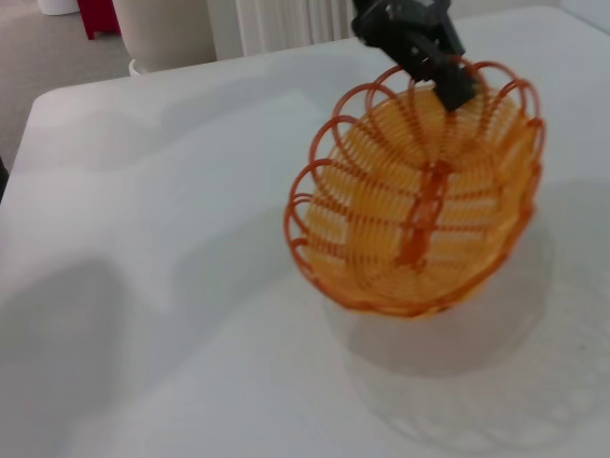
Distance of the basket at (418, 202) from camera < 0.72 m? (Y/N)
Y
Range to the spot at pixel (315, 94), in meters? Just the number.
0.638
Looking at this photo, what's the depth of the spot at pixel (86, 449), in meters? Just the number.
0.321
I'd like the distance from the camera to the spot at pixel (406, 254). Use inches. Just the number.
15.7
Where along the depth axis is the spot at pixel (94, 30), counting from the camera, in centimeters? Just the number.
288.8
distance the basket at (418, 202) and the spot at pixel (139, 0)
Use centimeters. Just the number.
142.3
